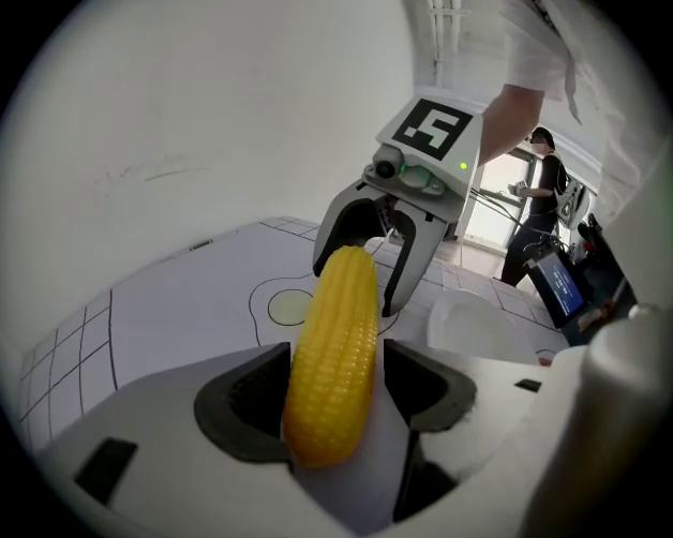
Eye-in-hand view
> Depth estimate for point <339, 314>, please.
Approximately 9.3cm
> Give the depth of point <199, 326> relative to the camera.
Approximately 11.3cm
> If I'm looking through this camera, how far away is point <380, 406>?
Approximately 8.3cm
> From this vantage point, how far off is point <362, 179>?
Approximately 15.6cm
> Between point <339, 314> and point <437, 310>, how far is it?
Approximately 12.3cm
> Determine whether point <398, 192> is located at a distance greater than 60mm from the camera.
Yes
